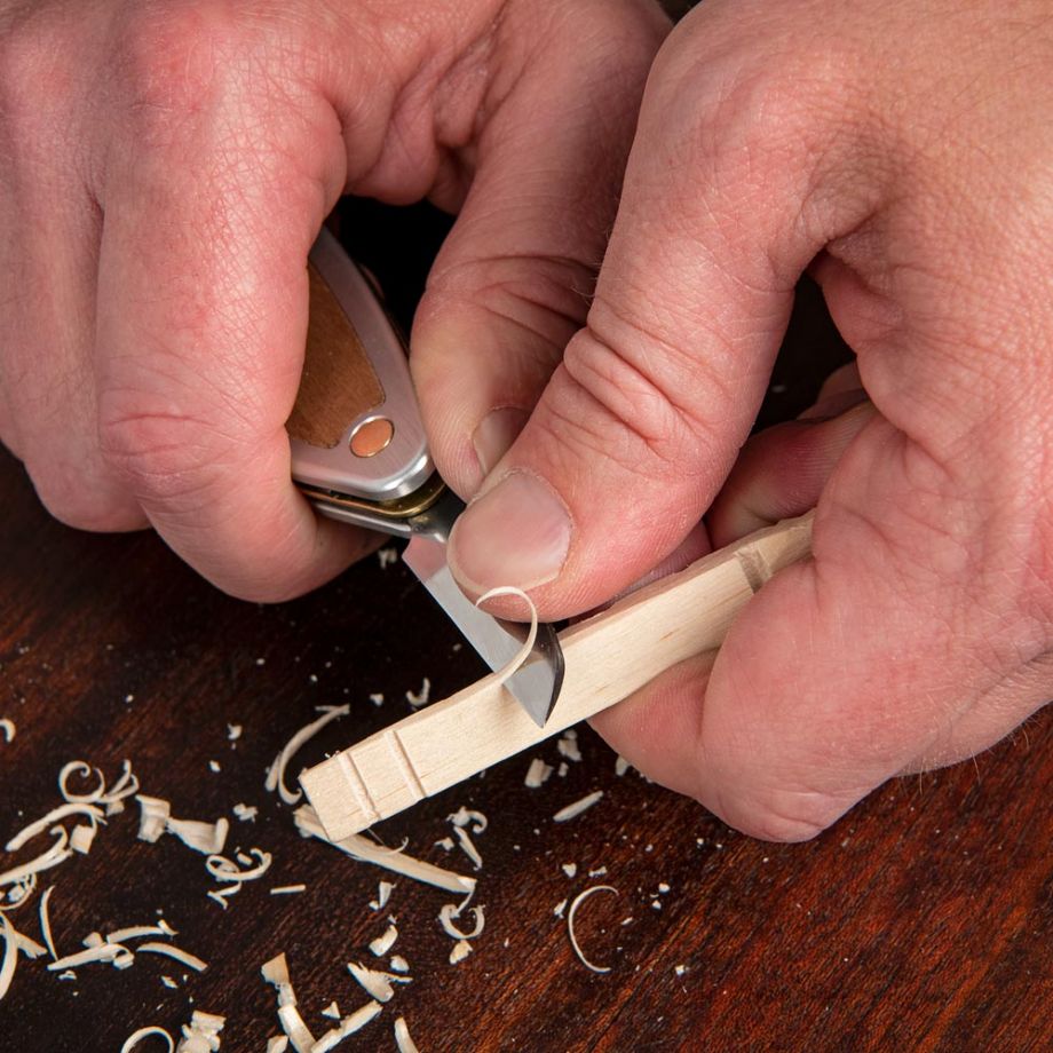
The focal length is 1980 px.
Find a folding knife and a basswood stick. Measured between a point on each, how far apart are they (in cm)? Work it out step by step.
Folding knife: pixel (389, 459), depth ≈ 27.5 cm
Basswood stick: pixel (582, 695), depth ≈ 26.8 cm
Offset in the image plane ≈ 4.2 cm
Depth offset = 27.5 − 26.8 = 0.7 cm
Straight-line distance = √(offset in the image plane² + depth offset²) = √(4.2² + 0.7²) = 4.3 cm
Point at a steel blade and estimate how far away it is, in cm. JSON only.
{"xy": [492, 631], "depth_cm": 26.4}
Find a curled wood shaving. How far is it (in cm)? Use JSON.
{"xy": [382, 855], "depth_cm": 27.8}
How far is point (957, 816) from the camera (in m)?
0.28
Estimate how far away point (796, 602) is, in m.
0.25
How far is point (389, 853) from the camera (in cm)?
27.9
